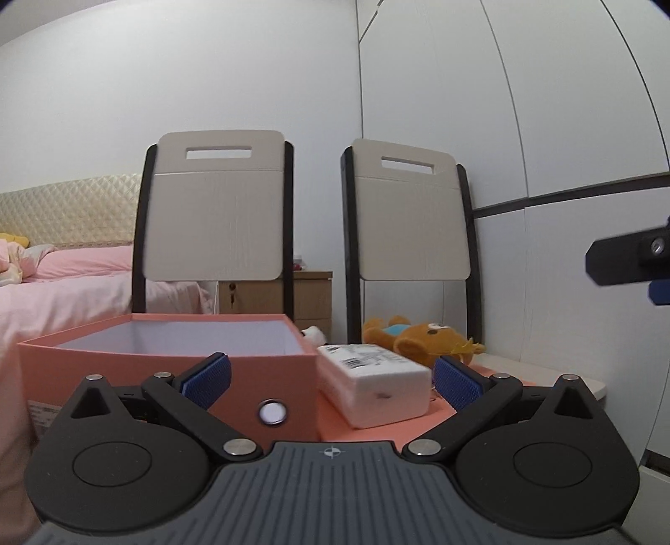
For this image, determine the depth of the point at <212, 158>. Roughly is fine. -> ~0.62 m.
i need the depth for the point at <521, 86>
Roughly is fine. -> ~0.54 m.
How far is the point at <512, 165> to the point at <521, 86>? Roughly is fine. -> ~0.21 m.
Say how far the point at <567, 334> is from the point at <451, 112>. Roughly is fine. -> ~0.73 m.
